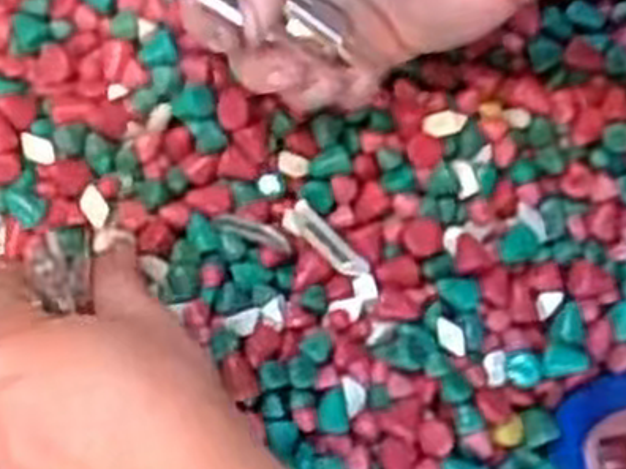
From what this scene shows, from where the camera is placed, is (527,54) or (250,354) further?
(527,54)

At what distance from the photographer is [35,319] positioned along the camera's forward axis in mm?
383

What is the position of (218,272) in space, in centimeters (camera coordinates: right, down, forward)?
(-3.5, 1.4, 46.8)

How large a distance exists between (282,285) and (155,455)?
0.423 feet

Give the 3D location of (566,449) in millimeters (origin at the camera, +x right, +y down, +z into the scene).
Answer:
(93, 79, 472)

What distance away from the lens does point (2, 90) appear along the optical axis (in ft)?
1.579

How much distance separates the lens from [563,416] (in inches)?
18.99

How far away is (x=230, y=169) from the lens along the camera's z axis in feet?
1.577

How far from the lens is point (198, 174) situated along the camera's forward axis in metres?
0.482

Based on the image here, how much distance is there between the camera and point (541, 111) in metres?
0.491

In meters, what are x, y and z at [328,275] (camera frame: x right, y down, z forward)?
(0.005, 0.015, 0.472)

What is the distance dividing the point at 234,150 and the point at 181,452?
15.4 centimetres

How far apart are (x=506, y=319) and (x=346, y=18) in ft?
0.429

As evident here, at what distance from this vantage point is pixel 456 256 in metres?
0.479

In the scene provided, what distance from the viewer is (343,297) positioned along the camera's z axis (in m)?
0.471

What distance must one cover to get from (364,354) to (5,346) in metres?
0.144

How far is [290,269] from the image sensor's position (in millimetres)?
473

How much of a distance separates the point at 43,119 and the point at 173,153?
5.3 centimetres

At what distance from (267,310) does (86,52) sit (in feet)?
0.409
